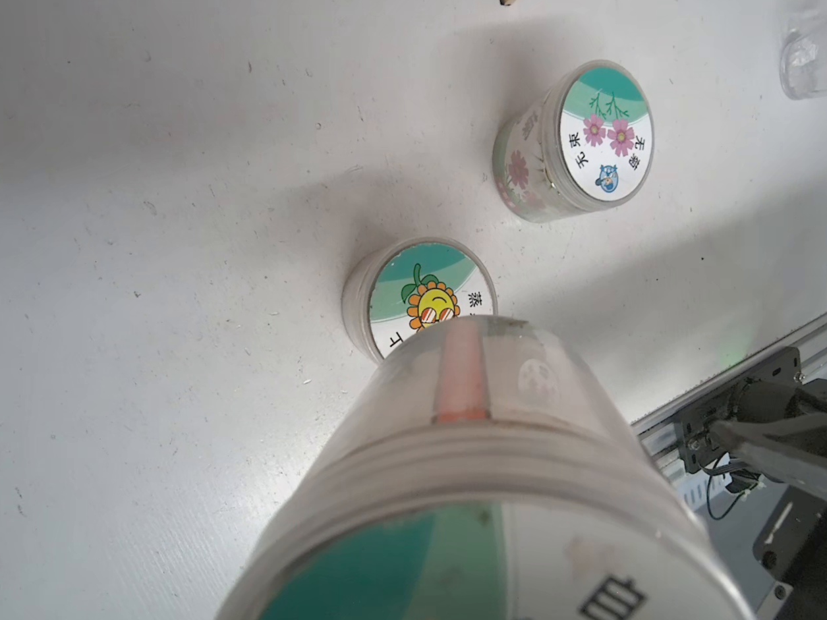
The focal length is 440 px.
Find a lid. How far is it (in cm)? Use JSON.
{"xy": [607, 124], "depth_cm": 29.0}
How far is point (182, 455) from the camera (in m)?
0.291
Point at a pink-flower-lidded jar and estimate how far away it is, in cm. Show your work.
Position in the image: (572, 154)
Opposite edges: (539, 100), (617, 204)
Apparent size = √((617 − 539)² + (204 − 100)²) = 130 px
Physical size ≈ 8.2 cm
Distance = focal length × physical size / apparent size = 440 × 8.2 / 130 = 27.8 cm
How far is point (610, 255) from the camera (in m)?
0.415
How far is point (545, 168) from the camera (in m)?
0.291
